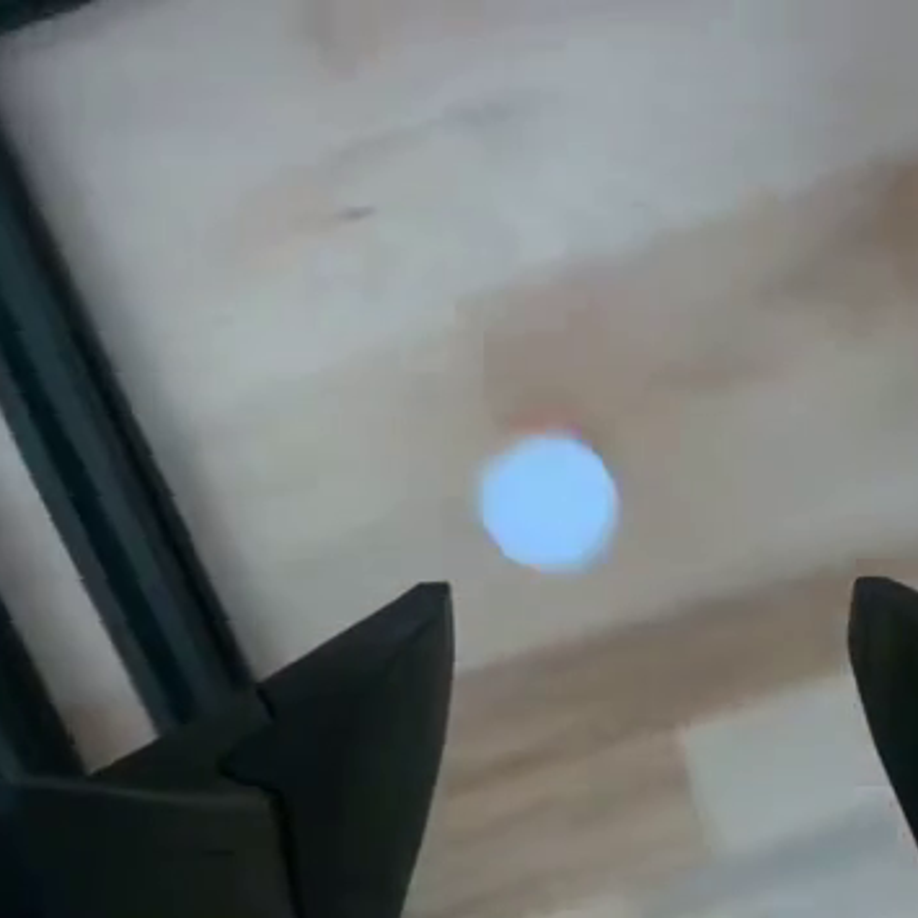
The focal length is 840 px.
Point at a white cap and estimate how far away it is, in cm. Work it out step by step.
Location: (546, 479)
Opposite edges: (510, 449), (592, 562)
Apparent size = sqrt((592 - 510)^2 + (562 - 449)^2) = 140 px
Physical size: about 2.7 cm
Distance = focal length * physical size / apparent size = 840 * 2.7 / 140 = 16.2 cm
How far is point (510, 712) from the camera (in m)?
0.23
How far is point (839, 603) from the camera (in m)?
0.23
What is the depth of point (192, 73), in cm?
20.0
